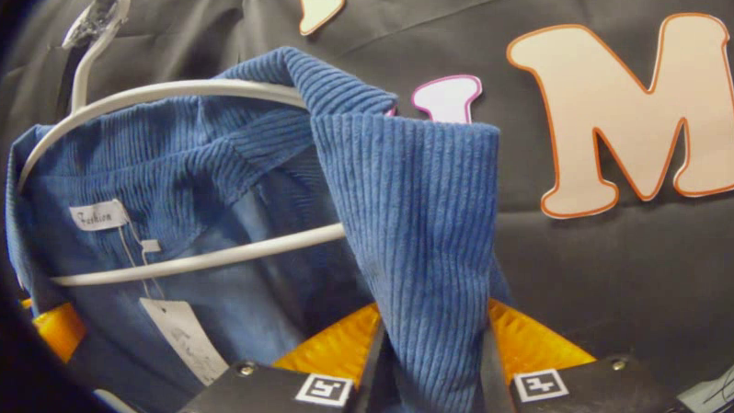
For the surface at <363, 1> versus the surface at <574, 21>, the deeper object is the surface at <363, 1>.
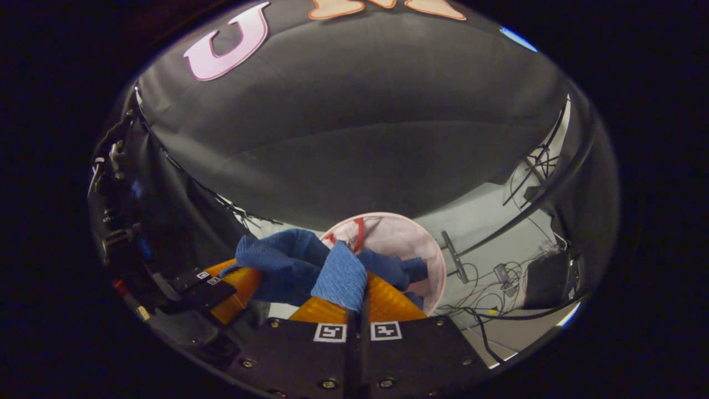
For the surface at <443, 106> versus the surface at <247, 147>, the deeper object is the surface at <247, 147>.
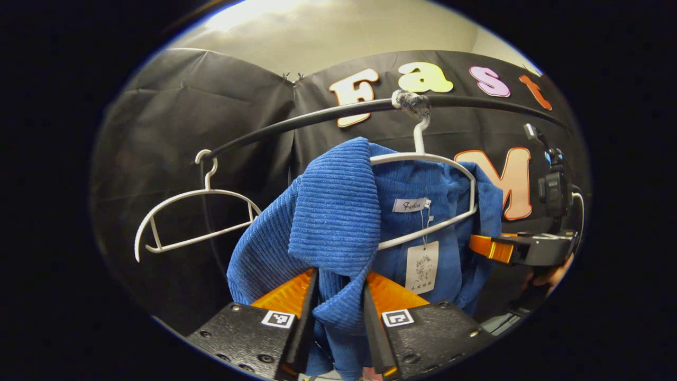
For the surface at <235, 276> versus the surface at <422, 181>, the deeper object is the surface at <422, 181>.
